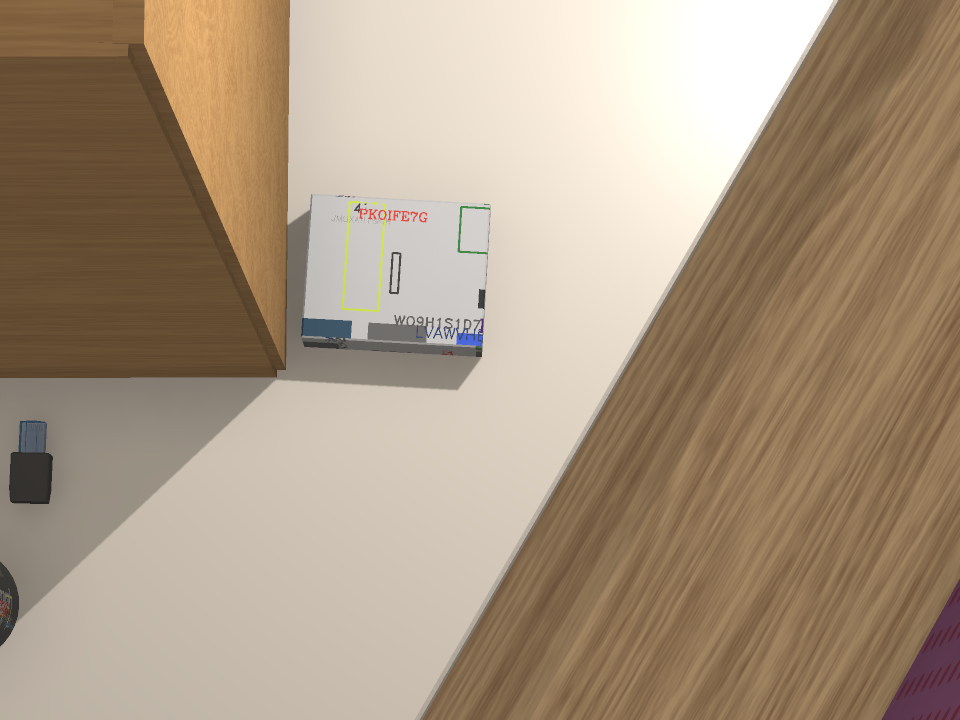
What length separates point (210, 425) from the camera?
1.348 m

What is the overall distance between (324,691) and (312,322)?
0.170 meters

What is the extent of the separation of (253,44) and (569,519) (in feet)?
3.179

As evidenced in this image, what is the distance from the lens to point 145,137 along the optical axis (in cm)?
88.7

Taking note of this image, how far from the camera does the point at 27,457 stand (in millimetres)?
1334

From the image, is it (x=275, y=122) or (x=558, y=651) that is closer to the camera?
(x=275, y=122)

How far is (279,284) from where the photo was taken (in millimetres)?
1310

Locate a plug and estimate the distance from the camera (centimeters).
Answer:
(31, 466), 133.3 centimeters

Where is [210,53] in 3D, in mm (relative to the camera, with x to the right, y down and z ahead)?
(-92, -105, 986)

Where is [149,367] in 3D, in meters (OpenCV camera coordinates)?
(-0.152, 0.003, 1.322)

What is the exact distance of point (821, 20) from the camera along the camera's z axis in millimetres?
1379

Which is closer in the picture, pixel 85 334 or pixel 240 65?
pixel 240 65

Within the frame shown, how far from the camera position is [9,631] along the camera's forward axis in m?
1.322

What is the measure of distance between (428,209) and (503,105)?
0.072 metres

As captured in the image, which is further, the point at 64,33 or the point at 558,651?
the point at 558,651

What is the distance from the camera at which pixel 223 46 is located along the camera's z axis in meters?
1.034

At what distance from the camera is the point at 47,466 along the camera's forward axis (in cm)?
133.4

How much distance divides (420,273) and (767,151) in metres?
0.847
